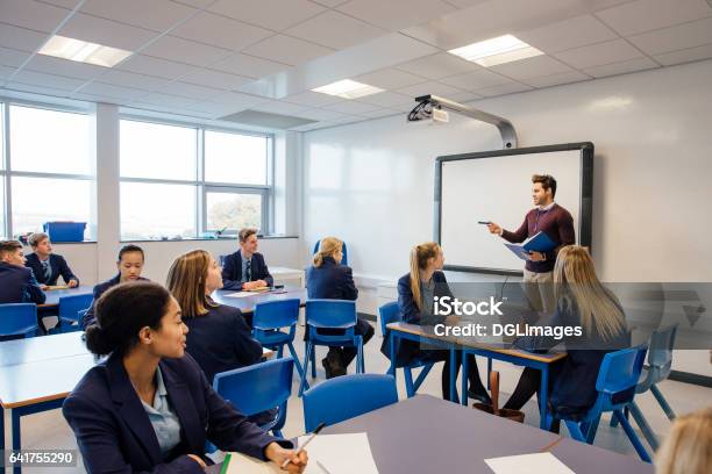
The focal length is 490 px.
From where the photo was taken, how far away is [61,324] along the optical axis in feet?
14.2

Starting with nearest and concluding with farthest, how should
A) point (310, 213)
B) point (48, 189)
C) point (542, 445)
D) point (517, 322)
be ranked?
point (542, 445) < point (517, 322) < point (48, 189) < point (310, 213)

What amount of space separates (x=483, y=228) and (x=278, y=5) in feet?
11.7

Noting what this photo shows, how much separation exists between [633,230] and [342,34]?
3376 mm

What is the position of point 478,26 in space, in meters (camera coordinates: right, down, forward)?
(0.93, -1.60, 3.72)

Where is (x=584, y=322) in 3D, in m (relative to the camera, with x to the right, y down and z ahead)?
(1.27, 0.48, 2.72)

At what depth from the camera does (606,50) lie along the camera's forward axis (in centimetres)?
419

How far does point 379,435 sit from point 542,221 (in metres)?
3.46

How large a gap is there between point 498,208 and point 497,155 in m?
0.62

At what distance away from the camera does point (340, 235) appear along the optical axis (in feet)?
25.7

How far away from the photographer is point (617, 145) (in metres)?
4.89

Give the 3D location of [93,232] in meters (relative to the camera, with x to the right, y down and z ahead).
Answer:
(-3.50, -0.05, 6.53)

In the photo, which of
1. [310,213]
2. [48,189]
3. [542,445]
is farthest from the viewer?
[310,213]

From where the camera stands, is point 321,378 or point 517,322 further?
point 321,378

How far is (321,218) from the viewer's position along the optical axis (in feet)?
26.7

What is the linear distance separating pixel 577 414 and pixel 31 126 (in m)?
6.93

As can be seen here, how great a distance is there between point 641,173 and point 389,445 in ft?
14.1

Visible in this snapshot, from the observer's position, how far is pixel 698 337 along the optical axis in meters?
4.60

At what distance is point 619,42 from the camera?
13.1 feet

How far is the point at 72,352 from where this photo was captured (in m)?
2.62

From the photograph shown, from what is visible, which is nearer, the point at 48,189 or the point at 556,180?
the point at 556,180

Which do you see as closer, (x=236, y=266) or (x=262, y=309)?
(x=262, y=309)

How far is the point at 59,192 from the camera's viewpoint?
21.6 ft
